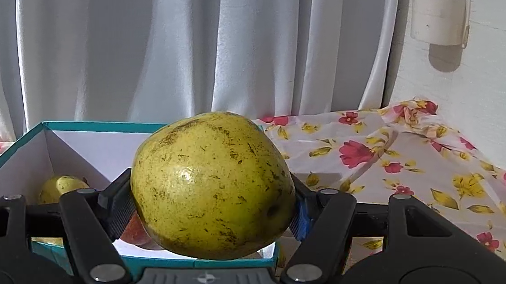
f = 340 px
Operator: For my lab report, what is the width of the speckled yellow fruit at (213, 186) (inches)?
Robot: The width of the speckled yellow fruit at (213, 186) is 2.0 inches.
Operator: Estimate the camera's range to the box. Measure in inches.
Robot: The box has a depth from the camera of 16.2 inches.
